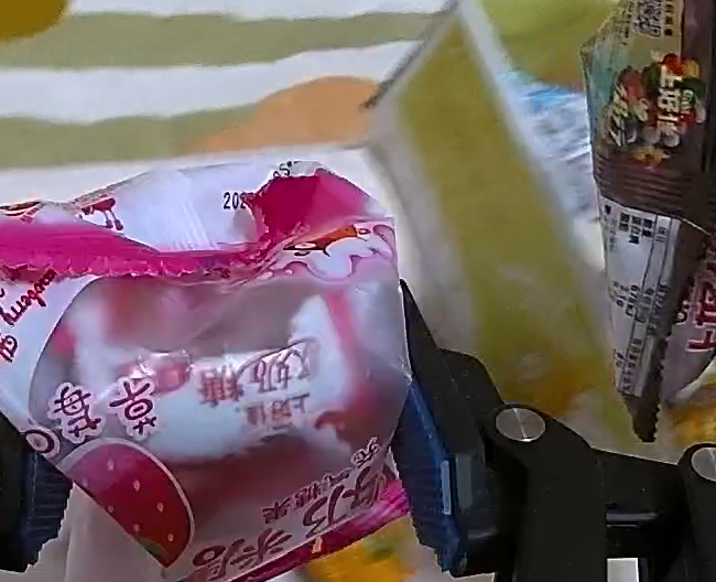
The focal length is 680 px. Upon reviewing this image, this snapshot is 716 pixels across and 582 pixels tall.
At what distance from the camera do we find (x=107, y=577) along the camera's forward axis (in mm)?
108

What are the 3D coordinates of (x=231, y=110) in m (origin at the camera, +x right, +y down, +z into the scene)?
(-0.118, -0.169, 0.617)

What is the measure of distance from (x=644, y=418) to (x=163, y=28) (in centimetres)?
62.0

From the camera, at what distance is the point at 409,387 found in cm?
9.5

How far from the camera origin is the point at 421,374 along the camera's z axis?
0.10 metres

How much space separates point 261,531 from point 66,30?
2.002 ft

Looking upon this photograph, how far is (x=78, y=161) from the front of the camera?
1.699ft

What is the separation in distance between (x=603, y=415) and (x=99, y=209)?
26.8 centimetres

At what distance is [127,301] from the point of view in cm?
7.7

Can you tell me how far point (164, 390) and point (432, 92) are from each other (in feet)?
1.05

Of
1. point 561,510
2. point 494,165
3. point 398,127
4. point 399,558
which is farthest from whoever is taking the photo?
point 398,127

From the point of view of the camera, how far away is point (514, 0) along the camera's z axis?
367 mm

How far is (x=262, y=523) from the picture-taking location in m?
0.09

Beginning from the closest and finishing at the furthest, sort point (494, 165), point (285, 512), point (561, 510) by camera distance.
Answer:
point (561, 510)
point (285, 512)
point (494, 165)

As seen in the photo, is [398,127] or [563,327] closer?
[563,327]

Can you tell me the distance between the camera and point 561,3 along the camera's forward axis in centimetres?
39.5

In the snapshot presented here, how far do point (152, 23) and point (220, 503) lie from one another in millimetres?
639

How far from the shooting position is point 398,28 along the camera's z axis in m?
0.77

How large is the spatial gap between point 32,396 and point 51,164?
49.5cm

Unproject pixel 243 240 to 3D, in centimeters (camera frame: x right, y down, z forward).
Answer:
(-1.6, -0.7, 9.2)

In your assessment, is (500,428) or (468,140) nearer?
(500,428)

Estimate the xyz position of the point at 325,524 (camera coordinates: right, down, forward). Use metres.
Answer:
(-0.004, 0.038, 0.105)

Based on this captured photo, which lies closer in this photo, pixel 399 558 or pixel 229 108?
pixel 399 558
